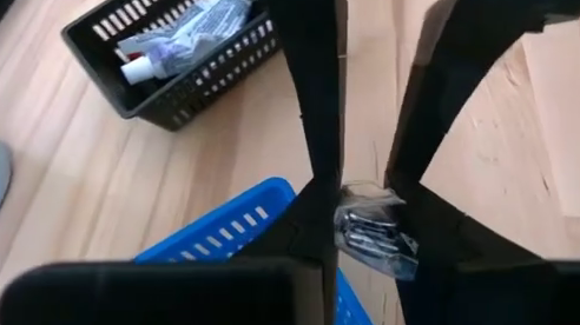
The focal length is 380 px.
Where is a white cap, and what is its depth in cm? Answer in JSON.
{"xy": [139, 70], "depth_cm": 28.6}
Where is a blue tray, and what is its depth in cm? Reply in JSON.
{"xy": [210, 240], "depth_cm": 19.4}
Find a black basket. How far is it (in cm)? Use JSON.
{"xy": [165, 101], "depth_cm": 24.7}
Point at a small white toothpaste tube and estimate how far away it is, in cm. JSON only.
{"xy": [173, 54], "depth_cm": 28.8}
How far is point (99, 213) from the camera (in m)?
0.26
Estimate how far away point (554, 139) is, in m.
0.24
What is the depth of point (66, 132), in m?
0.30
